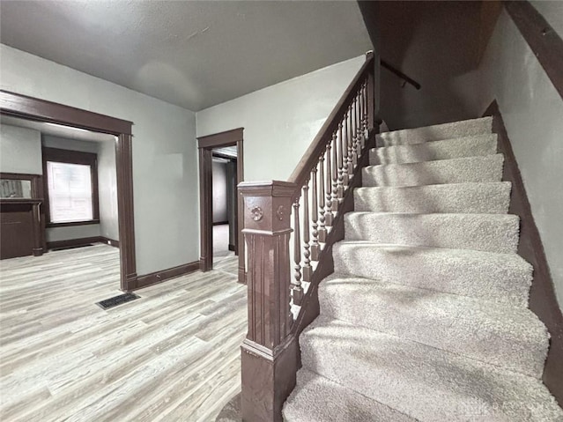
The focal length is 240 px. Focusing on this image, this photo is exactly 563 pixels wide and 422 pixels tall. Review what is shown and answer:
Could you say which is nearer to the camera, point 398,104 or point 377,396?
point 377,396

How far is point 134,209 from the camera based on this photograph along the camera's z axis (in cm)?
298

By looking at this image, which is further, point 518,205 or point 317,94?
point 317,94

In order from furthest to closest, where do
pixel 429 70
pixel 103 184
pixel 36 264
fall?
pixel 103 184
pixel 36 264
pixel 429 70

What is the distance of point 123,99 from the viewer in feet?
9.35

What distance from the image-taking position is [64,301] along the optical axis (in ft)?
8.67

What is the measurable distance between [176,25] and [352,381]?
8.49 feet

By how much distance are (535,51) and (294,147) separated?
6.24 feet

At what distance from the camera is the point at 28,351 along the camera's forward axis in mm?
1798

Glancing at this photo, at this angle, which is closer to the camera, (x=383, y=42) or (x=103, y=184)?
(x=383, y=42)

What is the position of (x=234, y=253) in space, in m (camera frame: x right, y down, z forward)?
(-0.98, 0.88, 4.95)

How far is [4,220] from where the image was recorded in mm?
4496

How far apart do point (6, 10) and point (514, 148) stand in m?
3.43

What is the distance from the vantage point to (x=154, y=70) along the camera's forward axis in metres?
2.45

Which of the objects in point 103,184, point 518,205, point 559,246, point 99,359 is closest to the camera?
point 559,246

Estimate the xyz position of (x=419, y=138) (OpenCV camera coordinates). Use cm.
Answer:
(122, -64, 209)

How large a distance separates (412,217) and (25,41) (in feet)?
11.0

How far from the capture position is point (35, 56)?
2.21 meters

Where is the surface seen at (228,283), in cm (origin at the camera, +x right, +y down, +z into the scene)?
(-71, 98, 321)

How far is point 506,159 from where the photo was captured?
143cm

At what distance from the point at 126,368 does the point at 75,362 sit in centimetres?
41

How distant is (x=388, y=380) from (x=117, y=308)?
2.62 m

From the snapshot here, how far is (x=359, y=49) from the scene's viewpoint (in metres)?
2.15
